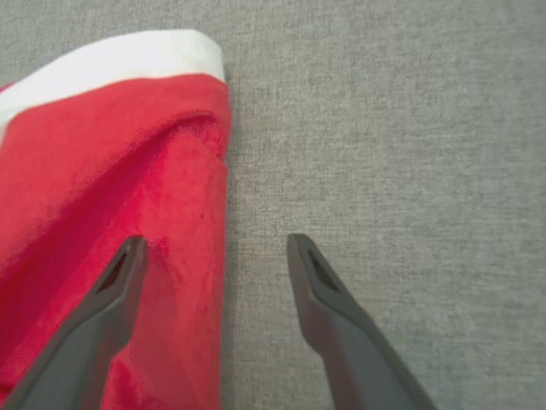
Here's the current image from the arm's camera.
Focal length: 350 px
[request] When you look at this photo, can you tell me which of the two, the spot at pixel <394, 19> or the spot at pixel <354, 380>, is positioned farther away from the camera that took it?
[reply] The spot at pixel <394, 19>
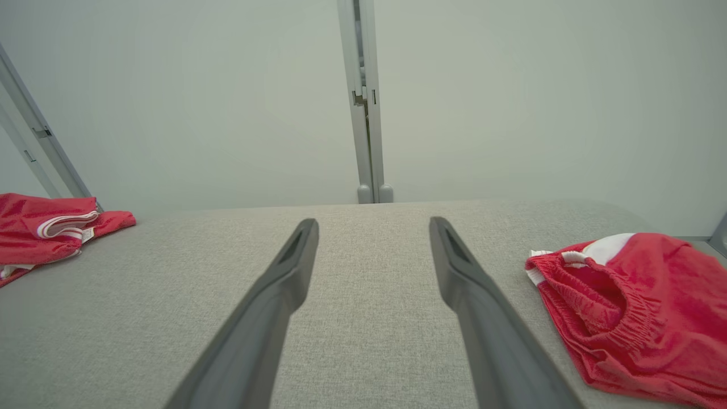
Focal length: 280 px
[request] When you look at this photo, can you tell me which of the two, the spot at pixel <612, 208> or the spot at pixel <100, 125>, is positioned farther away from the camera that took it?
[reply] The spot at pixel <100, 125>
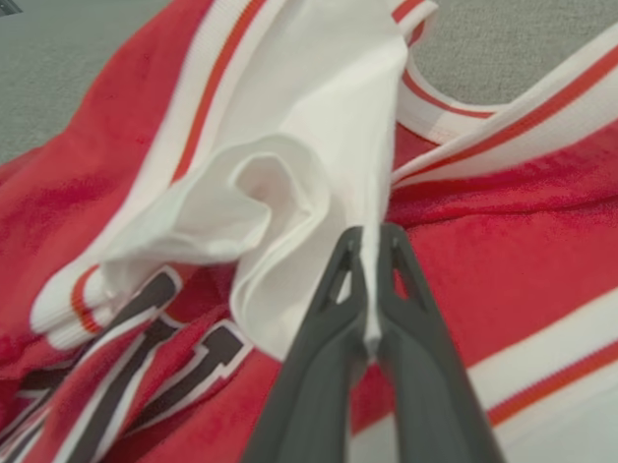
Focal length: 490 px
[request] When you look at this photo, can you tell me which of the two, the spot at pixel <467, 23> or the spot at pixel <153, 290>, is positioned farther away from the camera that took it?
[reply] The spot at pixel <467, 23>
